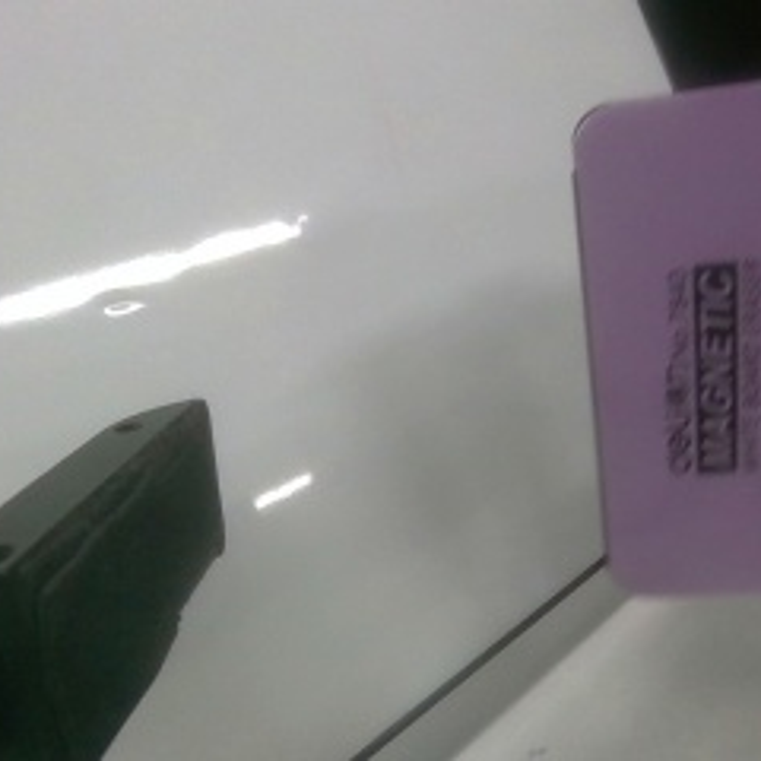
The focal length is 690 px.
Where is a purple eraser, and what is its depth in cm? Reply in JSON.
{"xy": [711, 166], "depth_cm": 12.7}
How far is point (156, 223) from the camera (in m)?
0.167
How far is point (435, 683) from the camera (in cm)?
18.5
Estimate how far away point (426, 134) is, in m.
0.222
